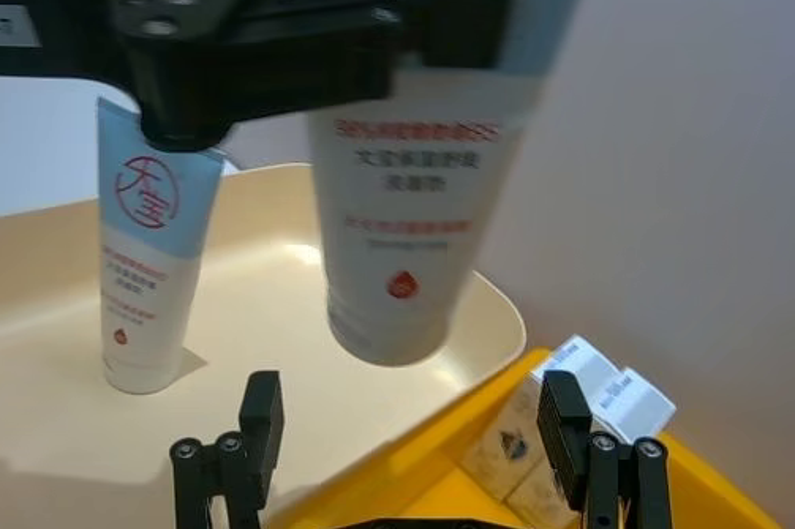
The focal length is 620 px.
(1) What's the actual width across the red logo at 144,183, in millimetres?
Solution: 37
